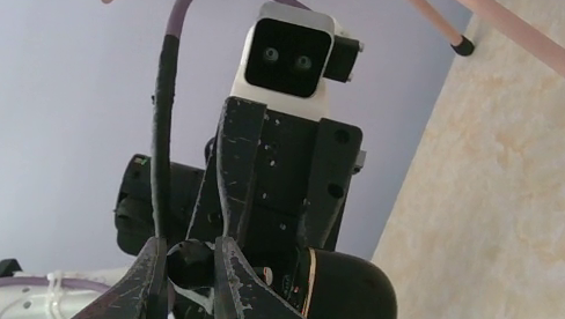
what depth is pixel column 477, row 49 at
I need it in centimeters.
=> 63.6
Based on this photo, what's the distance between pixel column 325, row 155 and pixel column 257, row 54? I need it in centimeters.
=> 6.8
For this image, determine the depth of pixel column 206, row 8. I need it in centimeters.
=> 71.1
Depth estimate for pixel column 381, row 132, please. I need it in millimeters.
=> 750
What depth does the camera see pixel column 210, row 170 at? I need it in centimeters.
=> 25.0
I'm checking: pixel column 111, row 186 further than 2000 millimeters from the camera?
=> nope
